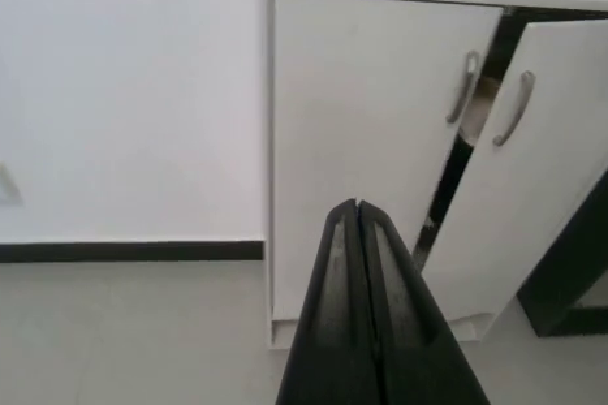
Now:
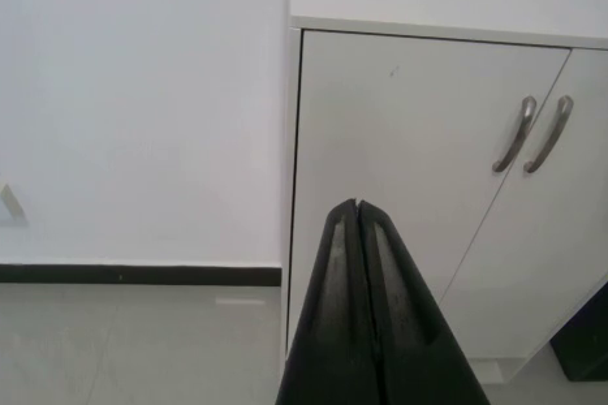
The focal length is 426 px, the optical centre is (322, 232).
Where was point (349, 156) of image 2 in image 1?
[321, 109]
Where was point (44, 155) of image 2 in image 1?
[40, 133]
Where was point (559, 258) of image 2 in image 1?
[514, 208]
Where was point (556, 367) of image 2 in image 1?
[525, 322]
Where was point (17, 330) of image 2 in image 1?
[14, 306]
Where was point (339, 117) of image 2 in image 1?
[310, 72]
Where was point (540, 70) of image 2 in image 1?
[479, 28]
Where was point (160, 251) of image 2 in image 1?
[151, 228]
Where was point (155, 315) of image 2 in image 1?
[147, 289]
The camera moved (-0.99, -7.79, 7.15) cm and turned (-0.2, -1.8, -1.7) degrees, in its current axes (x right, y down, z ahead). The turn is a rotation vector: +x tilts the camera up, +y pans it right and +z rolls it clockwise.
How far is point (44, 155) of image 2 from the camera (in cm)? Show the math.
Match in image 1: (40, 133)
Lens distortion: small
Without the rotation = (40, 133) rotated by (0.2, 1.8, 1.7) degrees = (62, 125)
Parallax in y = 125 - 155 = -30 px
Pixels from centre = 125 - 232 = -107 px
Depth = (focal length × move down - pixels from centre × move ahead) / parallax = (426 × (-7.79) - (-107) × 7.15) / (-30) = (-3318.54 - (-765.05)) / (-30) = -2553.49 / (-30) = 85.1 cm
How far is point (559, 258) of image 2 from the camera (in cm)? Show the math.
Match in image 1: (514, 208)
Lens distortion: small
Without the rotation = (514, 208) rotated by (0.2, 1.8, 1.7) degrees = (531, 212)
Parallax in y = 212 - 258 = -46 px
Pixels from centre = 212 - 232 = -20 px
Depth = (focal length × move down - pixels from centre × move ahead) / parallax = (426 × (-7.79) - (-20) × 7.15) / (-46) = (-3318.54 - (-143)) / (-46) = -3175.54 / (-46) = 69.0 cm
